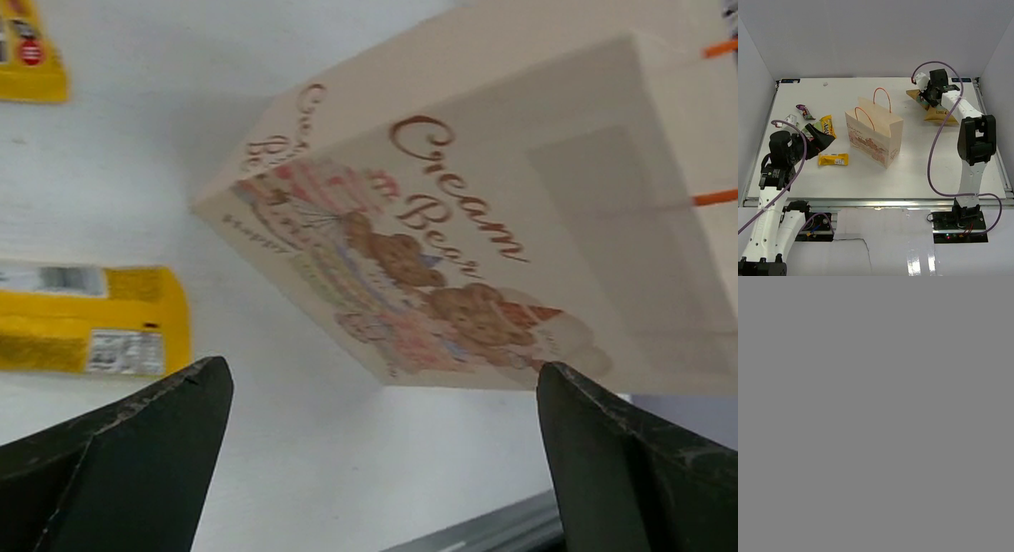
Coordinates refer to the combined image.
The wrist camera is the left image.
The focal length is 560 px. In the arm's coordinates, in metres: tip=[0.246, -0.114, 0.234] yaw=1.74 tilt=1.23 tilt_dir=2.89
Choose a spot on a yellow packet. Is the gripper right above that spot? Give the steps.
Yellow packet: pixel (55, 319)
Where the gripper would land: (83, 381)
Gap right in the image ≈ -0.024 m
Gap up in the image ≈ 0.028 m
Image right, in the arm's axes = (cos(yaw), sin(yaw)) = (cos(1.74), sin(1.74)) = (-0.168, 0.986)
Image up, in the arm's axes = (-sin(yaw), cos(yaw)) = (-0.986, -0.168)
Move = gap right × image right + gap up × image up = -0.024 × (-0.168, 0.986) + 0.028 × (-0.986, -0.168) = (-0.024, -0.028) m
New position = tip + move = (0.246, -0.114) + (-0.024, -0.028) = (0.222, -0.142) m
Length of the move = √((-0.024)² + (-0.028)²) = 0.037 m
Lined up (within 0.02 m)? 0.037 ≥ 0.02, so no
